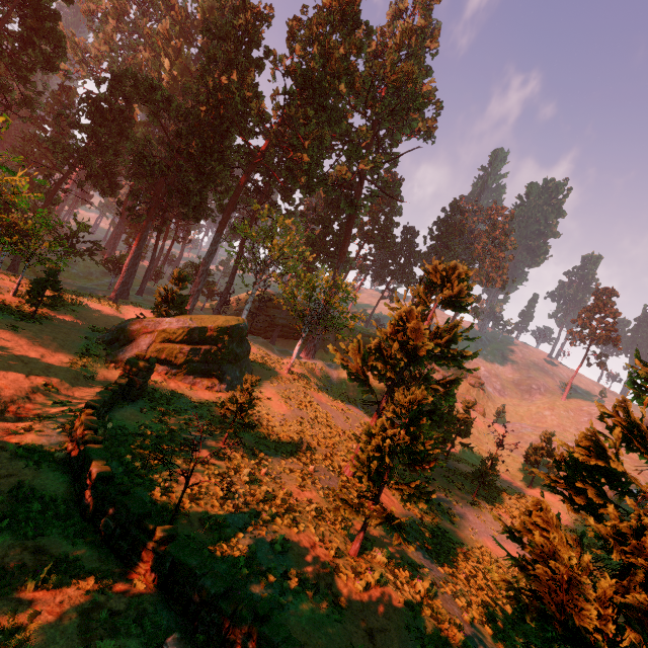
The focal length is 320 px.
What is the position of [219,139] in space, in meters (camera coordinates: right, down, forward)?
(-11.26, -19.85, 34.81)

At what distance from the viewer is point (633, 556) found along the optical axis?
207 inches

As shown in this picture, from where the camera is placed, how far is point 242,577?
8.12 metres

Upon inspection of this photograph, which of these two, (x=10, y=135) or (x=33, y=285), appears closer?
(x=33, y=285)

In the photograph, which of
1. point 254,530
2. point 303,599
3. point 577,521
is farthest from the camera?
point 577,521

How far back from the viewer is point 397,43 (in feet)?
137

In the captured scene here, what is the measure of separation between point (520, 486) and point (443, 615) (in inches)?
1124

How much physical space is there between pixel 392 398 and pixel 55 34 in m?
45.7

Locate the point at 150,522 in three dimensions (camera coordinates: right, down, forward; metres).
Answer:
(-4.05, 4.64, 7.55)

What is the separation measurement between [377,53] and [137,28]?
152 feet

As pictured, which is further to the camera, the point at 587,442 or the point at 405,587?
the point at 405,587

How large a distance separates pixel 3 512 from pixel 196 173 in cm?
3354

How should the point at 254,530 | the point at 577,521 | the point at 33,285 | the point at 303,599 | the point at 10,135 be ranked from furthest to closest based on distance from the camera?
the point at 10,135, the point at 577,521, the point at 33,285, the point at 254,530, the point at 303,599

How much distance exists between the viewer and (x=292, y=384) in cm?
2698

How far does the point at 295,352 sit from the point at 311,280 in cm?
672

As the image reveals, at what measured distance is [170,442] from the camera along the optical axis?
44.7ft

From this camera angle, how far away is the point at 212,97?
1334 inches

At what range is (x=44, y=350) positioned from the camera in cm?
1727

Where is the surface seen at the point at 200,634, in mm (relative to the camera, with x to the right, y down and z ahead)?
(-2397, 6046, 6312)

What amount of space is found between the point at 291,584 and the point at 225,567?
1.82 meters

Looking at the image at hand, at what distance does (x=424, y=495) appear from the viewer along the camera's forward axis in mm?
10664

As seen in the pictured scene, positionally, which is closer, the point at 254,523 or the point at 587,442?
the point at 587,442

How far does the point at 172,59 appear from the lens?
193 feet
